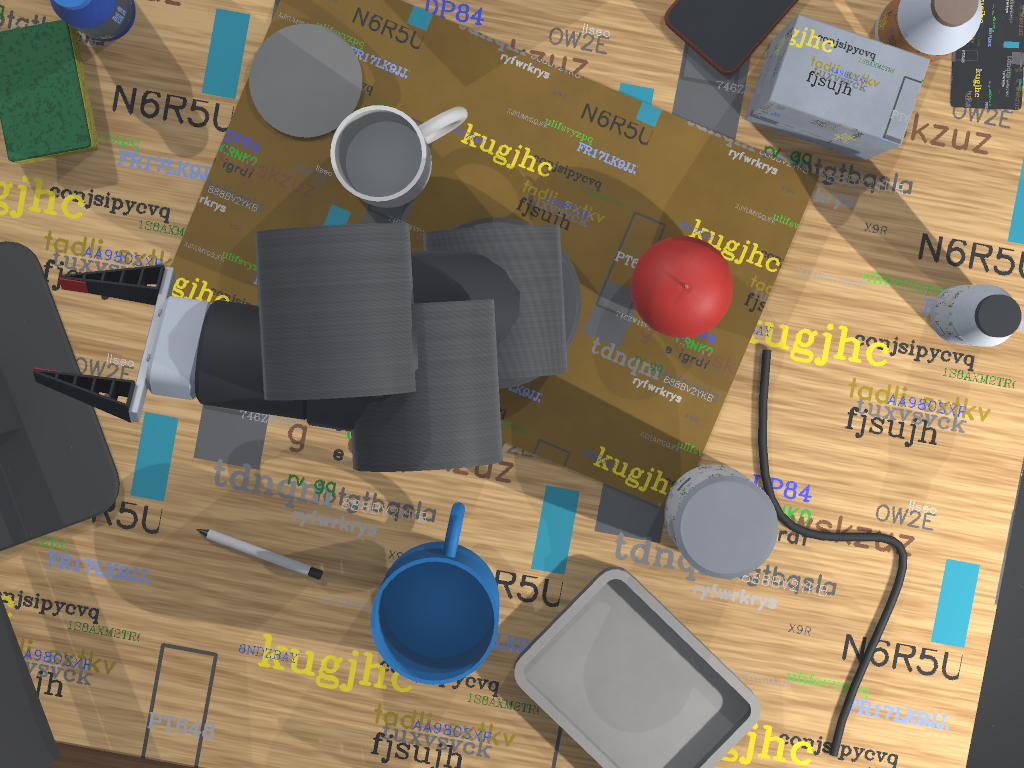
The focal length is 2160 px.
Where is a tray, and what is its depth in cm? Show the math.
Pixel: (634, 681)
Edge pixels: (582, 746), (691, 633)
Apparent span = √((691 − 582)² + (746 − 633)²) = 157 px
Physical span ≈ 11.9 cm
Distance from the camera = focal length × physical span ÷ apparent span = 2160 × 11.9 ÷ 157 = 163.7 cm
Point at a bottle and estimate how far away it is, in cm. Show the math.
Pixel: (975, 315)
Edge pixels: (976, 285), (976, 345)
Apparent span = 345 − 285 = 60 px
Physical span ≈ 4.3 cm
Distance from the camera = focal length × physical span ÷ apparent span = 2160 × 4.3 ÷ 60 = 154.8 cm
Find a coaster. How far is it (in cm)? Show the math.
Pixel: (305, 80)
Edge pixels: (265, 120), (345, 40)
Apparent span = √((345 − 265)² + (120 − 40)²) = 113 px
Physical span ≈ 8.5 cm
Distance from the camera = focal length × physical span ÷ apparent span = 2160 × 8.5 ÷ 113 = 162.5 cm
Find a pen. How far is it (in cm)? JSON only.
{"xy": [261, 553], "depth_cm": 164.1}
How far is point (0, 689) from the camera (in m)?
1.44
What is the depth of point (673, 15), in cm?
162.4
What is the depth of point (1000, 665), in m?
2.55
